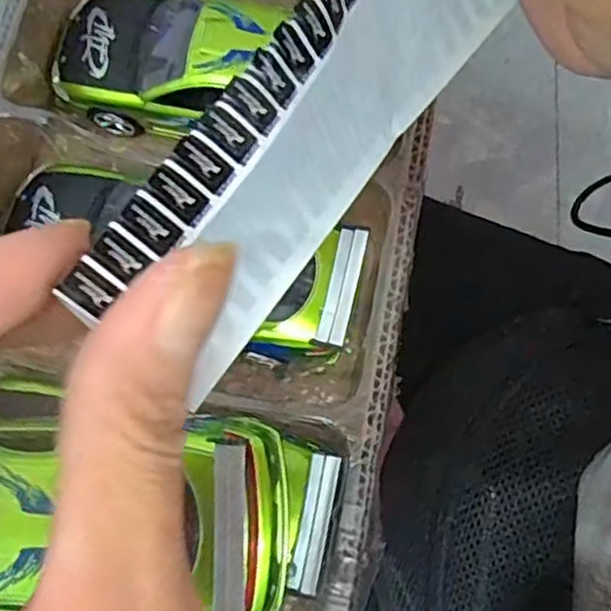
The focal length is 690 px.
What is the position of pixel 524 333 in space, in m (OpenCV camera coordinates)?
(0.141, 0.017, 0.444)

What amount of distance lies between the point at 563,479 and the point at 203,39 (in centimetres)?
30.0

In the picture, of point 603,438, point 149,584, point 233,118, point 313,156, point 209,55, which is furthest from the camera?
point 603,438

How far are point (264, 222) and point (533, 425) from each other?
315 mm

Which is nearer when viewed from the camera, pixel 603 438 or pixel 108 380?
pixel 108 380

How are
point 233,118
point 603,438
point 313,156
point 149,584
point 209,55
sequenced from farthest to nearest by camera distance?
point 603,438 > point 209,55 > point 313,156 > point 233,118 > point 149,584

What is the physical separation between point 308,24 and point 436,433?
34.6 centimetres

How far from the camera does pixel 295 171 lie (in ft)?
0.482

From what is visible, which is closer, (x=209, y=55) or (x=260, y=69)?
(x=260, y=69)

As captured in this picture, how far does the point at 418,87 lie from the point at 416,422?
1.003 ft

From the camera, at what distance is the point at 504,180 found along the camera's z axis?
3.466ft

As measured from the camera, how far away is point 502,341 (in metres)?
0.448

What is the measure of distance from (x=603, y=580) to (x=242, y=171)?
30.4cm

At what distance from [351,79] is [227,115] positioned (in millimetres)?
42

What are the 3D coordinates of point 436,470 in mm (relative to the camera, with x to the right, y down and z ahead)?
(80, 100, 424)

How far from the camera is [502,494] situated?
1.314ft

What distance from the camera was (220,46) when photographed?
244 mm

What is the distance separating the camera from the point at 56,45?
0.882 ft

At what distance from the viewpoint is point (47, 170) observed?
0.822 ft

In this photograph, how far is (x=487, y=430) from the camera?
1.389 feet

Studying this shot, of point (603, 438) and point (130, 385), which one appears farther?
point (603, 438)

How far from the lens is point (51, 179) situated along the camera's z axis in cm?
24.7

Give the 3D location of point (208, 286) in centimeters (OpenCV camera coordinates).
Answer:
(-1.5, -0.3, 10.6)
